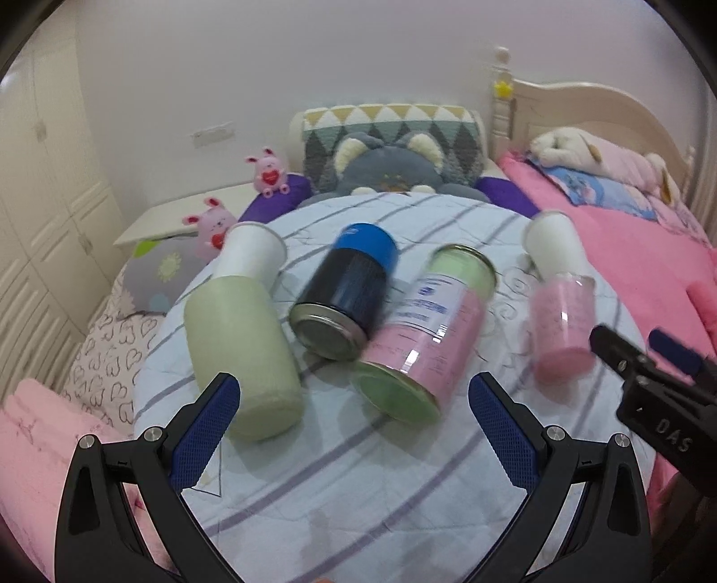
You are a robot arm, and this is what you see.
Query: Quick one: depth of the point at [227, 253] (centimeters)?
Result: Around 23.2cm
Query: Distance of the point at [292, 207] from the lens (centimeters)?
Result: Around 78.8cm
Query: Of the point at [150, 387] and the point at [190, 109], which sits deeper in the scene?
Result: The point at [190, 109]
Query: How far does the point at [438, 385] lie from the point of view of this shot (centimeters)?
Result: Around 13.6cm
